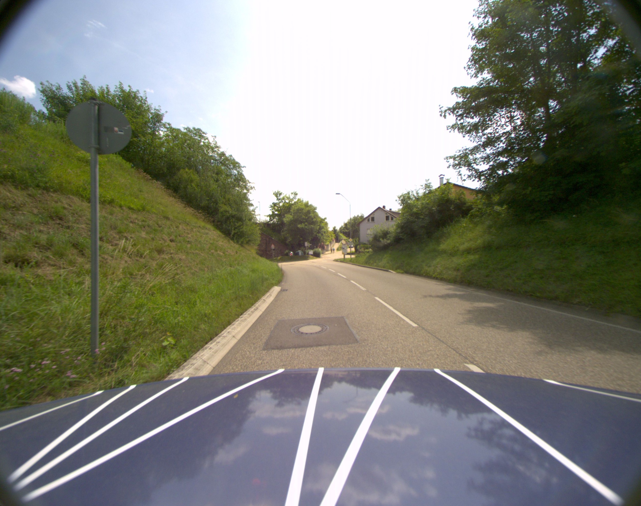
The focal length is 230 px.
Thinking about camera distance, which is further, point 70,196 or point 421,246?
point 421,246

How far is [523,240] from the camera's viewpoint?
895 centimetres

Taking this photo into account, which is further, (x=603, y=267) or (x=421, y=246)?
(x=421, y=246)

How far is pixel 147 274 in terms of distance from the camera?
5220 mm

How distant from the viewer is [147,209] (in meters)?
9.07

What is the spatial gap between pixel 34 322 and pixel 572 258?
1185 cm

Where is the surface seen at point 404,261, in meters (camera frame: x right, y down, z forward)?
(6.31, 0.43, 17.18)

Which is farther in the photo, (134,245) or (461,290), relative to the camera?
(461,290)

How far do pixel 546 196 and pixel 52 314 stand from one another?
1386 cm

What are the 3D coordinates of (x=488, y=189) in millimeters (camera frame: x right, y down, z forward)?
(8214, -3245, 11065)

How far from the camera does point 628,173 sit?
24.2ft

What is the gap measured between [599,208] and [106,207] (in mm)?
16680

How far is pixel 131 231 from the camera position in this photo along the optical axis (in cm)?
702

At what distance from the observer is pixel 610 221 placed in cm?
699

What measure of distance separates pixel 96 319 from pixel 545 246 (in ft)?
38.9

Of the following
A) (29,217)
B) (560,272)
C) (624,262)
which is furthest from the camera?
(560,272)

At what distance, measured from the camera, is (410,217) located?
1905cm

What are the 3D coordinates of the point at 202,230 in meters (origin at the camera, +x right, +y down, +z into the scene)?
(-7.09, -1.46, 13.33)

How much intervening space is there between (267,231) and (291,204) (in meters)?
8.44

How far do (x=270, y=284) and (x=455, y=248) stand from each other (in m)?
10.2

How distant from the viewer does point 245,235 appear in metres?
18.0

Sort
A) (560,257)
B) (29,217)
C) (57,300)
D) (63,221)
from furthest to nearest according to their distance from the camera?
1. (560,257)
2. (63,221)
3. (29,217)
4. (57,300)

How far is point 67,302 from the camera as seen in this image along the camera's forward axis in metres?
3.33
